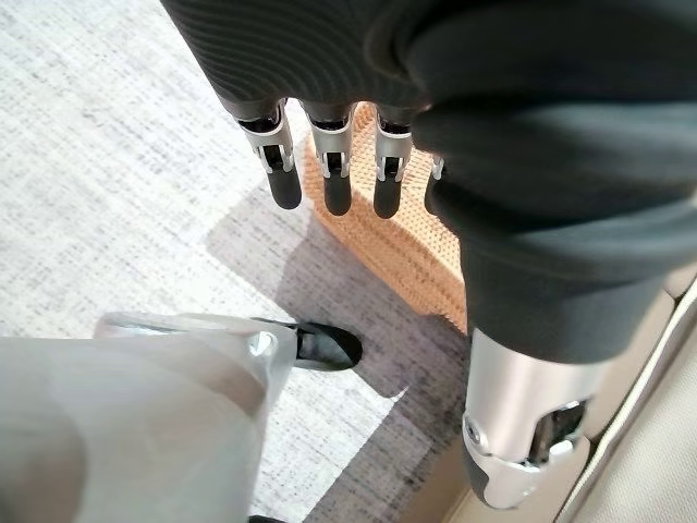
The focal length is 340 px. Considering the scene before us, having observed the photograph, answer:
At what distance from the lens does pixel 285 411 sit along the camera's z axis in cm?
52.0

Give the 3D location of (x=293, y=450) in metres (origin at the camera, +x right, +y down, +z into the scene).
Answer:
(-0.097, 0.259, 0.516)

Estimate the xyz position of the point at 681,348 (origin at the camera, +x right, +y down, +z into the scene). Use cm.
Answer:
(34.5, 7.1, 35.6)

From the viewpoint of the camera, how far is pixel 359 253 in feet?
1.710

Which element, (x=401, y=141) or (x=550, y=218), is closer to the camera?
(x=550, y=218)

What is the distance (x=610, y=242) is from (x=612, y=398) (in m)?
0.398

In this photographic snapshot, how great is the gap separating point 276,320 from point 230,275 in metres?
0.100

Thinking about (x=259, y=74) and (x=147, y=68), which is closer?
(x=259, y=74)

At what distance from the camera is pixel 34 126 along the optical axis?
499 millimetres

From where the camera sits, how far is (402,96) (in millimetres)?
72

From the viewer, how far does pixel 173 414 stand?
0.139 metres

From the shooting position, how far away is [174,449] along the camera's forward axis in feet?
0.419

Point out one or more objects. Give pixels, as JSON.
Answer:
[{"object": "basket", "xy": [403, 251]}]

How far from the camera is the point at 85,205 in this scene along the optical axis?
0.501 metres

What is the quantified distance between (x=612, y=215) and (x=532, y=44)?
0.026 meters

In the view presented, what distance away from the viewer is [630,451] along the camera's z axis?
1.063 ft

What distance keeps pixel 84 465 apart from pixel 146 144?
562 millimetres

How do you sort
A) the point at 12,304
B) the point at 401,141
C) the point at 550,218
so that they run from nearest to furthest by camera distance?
the point at 550,218
the point at 401,141
the point at 12,304
